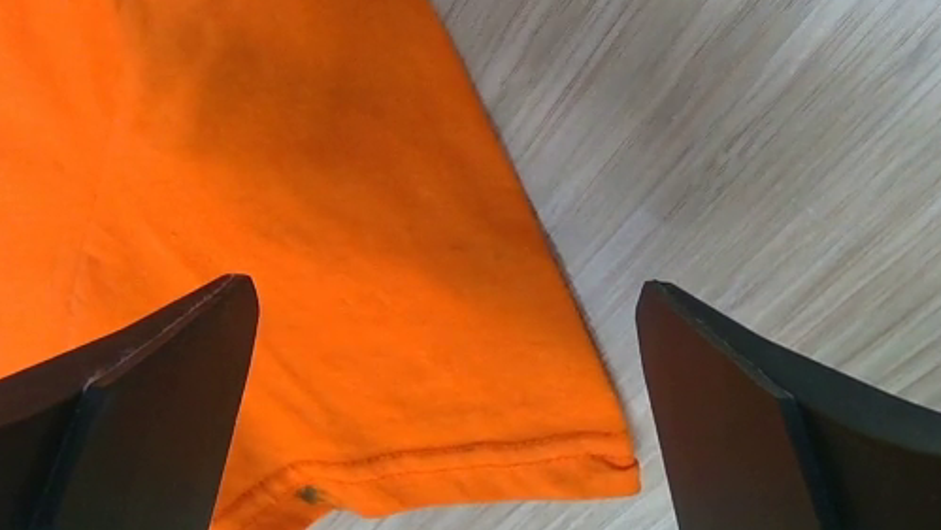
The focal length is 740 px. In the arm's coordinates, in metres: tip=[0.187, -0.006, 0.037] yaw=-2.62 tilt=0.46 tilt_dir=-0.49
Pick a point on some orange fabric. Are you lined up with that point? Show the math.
Orange fabric: pixel (153, 66)
Where the gripper would land: (471, 237)
Error right in the picture: about -0.067 m
Error up in the picture: about 0.037 m
Picture right, in the arm's axes = (cos(yaw), sin(yaw)) = (cos(-2.62), sin(-2.62)) = (-0.867, -0.498)
Picture up, in the arm's axes = (-sin(yaw), cos(yaw)) = (0.498, -0.867)
Move = error right * picture right + error up * picture up = -0.067 * (-0.867, -0.498) + 0.037 * (0.498, -0.867) = (0.077, 0.001) m
New position = tip + move = (0.187, -0.006) + (0.077, 0.001) = (0.264, -0.005) m
Distance to move = sqrt(0.077^2 + 0.001^2) = 0.077 m
Lined up (within 0.02 m)? 0.077 >= 0.02, so no
